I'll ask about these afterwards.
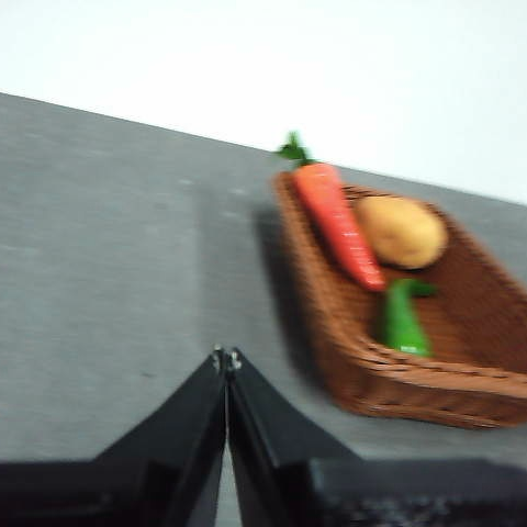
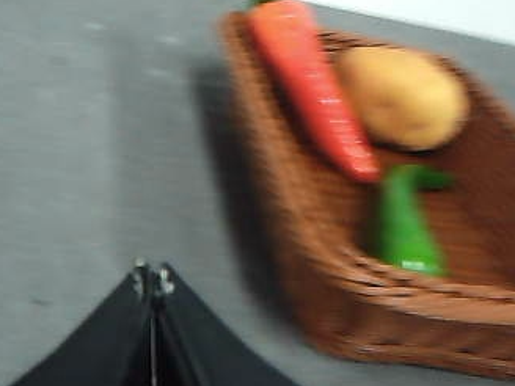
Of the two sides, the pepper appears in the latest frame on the right.
